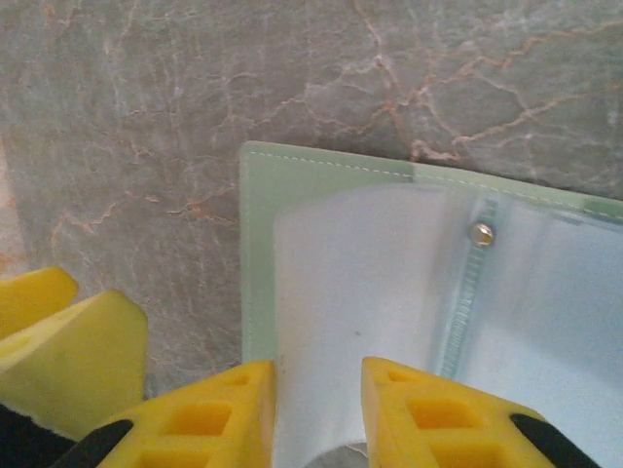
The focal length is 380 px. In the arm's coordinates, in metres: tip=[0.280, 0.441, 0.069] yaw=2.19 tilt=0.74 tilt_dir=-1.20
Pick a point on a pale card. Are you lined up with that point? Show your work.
Pale card: pixel (341, 292)
Spot straight below the gripper: (406, 308)
Offset right in the picture ≈ -0.024 m
Offset up in the picture ≈ 0.000 m
Picture right, in the arm's axes = (cos(yaw), sin(yaw)) = (cos(2.19), sin(2.19)) = (-0.580, 0.814)
Picture up, in the arm's axes = (-sin(yaw), cos(yaw)) = (-0.814, -0.580)
Move = offset right × picture right + offset up × picture up = -0.024 × (-0.580, 0.814) + 0.000 × (-0.814, -0.580) = (0.014, -0.020) m
New position = tip + move = (0.280, 0.441) + (0.014, -0.020) = (0.294, 0.421) m
Length of the move = √(0.014² + (-0.020)²) = 0.024 m
Lined up (within 0.02 m)? 0.024 ≥ 0.02, so no
